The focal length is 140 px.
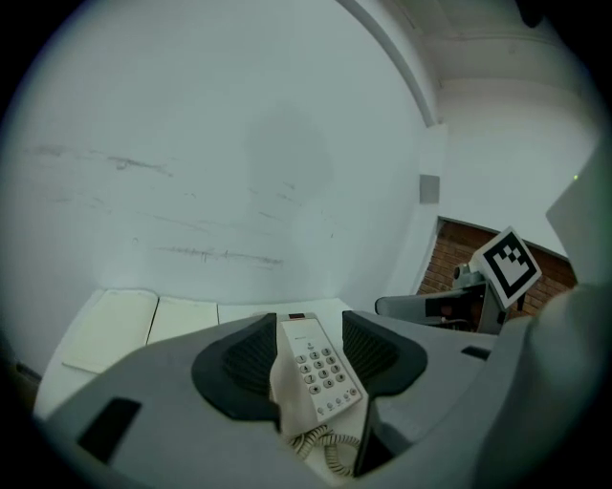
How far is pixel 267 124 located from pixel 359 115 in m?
0.38

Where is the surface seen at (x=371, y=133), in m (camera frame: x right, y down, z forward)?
(0.264, -0.457, 0.483)

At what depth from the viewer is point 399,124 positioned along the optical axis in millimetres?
584

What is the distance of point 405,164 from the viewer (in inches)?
27.54

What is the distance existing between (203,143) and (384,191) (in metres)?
0.71

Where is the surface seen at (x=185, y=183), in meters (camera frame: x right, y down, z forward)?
(-0.258, -0.127, 0.241)

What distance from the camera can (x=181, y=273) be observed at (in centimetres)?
27.7

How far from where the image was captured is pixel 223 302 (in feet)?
1.15

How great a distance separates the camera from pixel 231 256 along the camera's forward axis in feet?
1.11

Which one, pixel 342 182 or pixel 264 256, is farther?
pixel 342 182

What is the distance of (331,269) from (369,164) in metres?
0.46

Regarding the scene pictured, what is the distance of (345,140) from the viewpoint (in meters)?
0.43

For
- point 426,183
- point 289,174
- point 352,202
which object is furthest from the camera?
point 426,183

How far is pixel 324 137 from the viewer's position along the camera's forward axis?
0.38m

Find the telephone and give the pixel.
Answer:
(312,369)

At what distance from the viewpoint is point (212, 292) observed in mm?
329

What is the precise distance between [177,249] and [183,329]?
0.17 meters

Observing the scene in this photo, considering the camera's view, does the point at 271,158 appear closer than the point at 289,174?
Yes
